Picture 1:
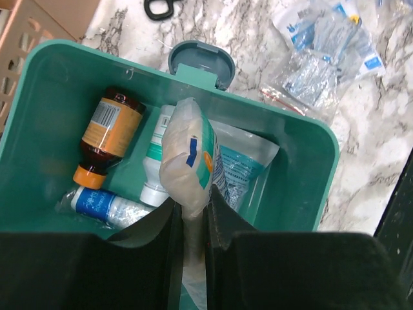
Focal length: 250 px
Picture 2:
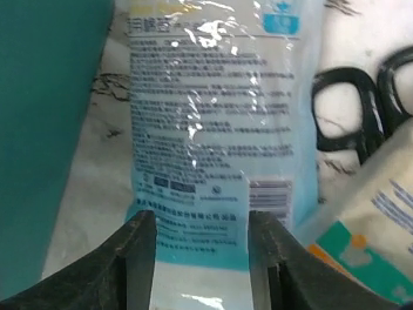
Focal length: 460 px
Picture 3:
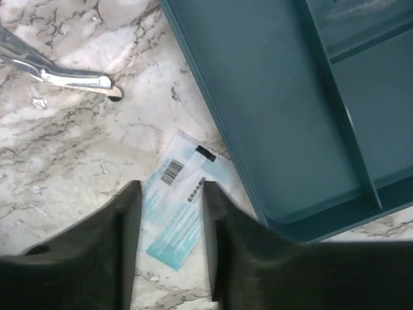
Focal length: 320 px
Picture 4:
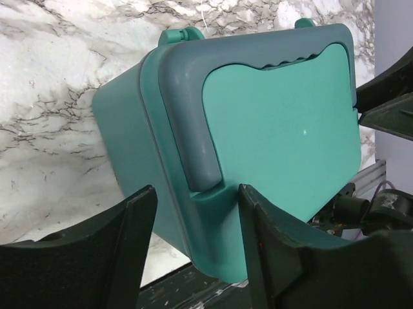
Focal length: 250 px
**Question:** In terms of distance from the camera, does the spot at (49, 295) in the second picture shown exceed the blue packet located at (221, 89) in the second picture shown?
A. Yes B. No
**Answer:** B

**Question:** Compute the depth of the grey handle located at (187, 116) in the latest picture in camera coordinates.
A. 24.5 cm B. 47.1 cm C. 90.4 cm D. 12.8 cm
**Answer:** D

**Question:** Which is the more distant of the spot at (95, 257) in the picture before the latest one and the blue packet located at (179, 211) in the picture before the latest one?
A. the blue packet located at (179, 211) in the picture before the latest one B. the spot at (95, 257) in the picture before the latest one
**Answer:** A

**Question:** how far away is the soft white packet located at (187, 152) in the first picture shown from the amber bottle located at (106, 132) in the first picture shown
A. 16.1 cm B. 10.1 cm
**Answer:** A

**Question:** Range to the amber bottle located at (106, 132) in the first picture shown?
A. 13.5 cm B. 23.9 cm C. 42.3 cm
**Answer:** B

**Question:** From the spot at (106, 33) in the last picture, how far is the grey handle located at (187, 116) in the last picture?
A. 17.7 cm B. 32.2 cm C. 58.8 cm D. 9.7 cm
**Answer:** A

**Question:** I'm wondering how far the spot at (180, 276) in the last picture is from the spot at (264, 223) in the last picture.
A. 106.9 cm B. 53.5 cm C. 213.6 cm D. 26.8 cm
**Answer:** D

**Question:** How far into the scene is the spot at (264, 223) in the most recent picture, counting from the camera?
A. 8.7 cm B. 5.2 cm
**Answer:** A

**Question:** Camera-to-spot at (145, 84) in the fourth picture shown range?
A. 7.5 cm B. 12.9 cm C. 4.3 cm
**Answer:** B

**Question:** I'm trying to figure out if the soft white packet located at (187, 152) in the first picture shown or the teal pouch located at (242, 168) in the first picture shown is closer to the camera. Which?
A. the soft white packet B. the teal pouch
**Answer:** A

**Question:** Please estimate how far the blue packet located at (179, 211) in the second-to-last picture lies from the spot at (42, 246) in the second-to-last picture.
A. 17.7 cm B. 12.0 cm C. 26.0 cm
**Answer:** A

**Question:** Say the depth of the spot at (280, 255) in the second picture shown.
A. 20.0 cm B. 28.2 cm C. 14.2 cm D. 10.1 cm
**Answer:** D

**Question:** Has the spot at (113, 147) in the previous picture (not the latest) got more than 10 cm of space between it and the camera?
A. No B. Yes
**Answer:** B

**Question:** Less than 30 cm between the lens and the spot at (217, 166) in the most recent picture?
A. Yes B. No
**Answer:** A

